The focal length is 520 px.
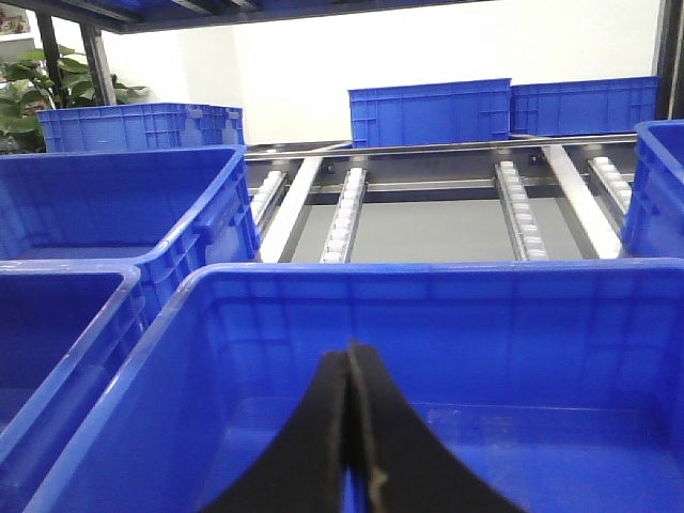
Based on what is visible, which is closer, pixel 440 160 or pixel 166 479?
pixel 166 479

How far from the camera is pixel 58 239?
89.6cm

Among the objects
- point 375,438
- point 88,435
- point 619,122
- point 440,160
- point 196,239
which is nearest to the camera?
point 375,438

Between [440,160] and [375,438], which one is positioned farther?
[440,160]

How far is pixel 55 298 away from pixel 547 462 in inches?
18.96

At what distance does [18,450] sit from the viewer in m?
0.33

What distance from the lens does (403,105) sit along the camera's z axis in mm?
1458

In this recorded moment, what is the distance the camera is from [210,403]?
486 mm

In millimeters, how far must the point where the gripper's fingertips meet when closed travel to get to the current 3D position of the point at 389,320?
362

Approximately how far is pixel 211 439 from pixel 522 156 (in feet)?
2.75

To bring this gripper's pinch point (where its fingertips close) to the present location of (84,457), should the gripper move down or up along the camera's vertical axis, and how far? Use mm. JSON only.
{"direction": "down", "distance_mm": 94}

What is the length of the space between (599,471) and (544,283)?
0.543 ft

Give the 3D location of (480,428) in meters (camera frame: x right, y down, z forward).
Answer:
(0.132, 0.171, 0.492)

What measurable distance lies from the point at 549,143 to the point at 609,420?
0.71m

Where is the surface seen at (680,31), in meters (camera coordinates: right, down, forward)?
(1.024, -0.639, 1.587)

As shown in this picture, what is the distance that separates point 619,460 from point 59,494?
1.395 feet

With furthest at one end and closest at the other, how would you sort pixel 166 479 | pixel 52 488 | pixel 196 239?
pixel 196 239 → pixel 166 479 → pixel 52 488

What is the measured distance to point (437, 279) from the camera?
1.460 ft

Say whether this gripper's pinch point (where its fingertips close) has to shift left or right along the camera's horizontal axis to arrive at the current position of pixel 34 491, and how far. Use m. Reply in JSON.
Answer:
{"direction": "left", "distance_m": 0.196}

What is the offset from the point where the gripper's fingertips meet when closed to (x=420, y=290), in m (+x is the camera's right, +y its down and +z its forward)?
(0.067, 0.007, 0.336)

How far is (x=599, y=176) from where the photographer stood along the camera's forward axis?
978 mm

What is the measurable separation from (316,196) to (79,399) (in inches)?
29.96

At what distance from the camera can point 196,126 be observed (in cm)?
168.9

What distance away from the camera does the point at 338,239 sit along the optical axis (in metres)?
0.85

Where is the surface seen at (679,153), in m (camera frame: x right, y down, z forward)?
(0.444, -0.119, 0.692)

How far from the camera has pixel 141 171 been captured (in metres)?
0.81

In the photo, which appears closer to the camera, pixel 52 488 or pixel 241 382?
pixel 52 488
